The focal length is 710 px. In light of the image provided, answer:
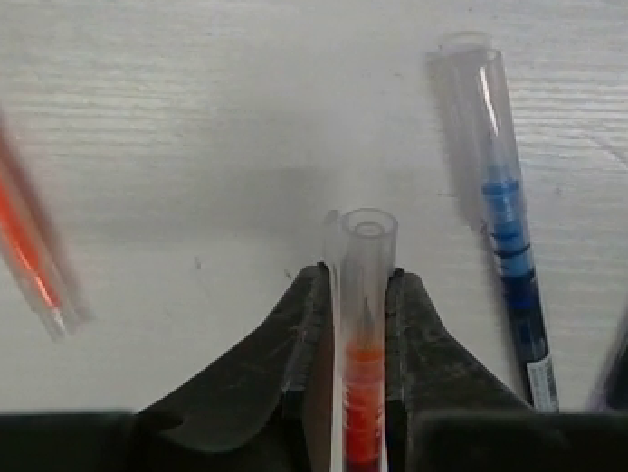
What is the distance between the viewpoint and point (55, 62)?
0.511 ft

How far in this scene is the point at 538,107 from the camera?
157 millimetres

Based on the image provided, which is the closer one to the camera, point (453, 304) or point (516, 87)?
point (516, 87)

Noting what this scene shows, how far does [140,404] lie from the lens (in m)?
0.202

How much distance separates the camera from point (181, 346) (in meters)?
0.192

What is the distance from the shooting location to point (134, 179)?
16.9 cm

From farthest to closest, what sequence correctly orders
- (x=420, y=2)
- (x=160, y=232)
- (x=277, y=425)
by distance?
(x=160, y=232) → (x=420, y=2) → (x=277, y=425)

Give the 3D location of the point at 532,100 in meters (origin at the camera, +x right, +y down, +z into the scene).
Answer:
(0.050, -0.031, 0.156)

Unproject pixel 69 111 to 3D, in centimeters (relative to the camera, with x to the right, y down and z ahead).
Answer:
(-5.3, -2.8, 16.1)

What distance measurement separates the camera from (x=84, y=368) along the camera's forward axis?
0.196 metres

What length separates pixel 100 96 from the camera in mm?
159

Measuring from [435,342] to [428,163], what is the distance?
7.3cm

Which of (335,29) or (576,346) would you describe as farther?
(576,346)

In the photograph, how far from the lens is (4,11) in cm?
15.1

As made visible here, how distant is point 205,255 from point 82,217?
0.098 feet

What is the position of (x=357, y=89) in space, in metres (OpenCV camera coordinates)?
(0.010, -0.033, 0.157)

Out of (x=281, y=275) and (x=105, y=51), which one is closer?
(x=105, y=51)

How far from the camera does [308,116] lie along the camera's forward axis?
0.525 feet

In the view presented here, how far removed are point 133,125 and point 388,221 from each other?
6.2 centimetres

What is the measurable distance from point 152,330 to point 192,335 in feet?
0.033

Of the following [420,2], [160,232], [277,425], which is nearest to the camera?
[277,425]

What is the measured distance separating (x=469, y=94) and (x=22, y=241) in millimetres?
110
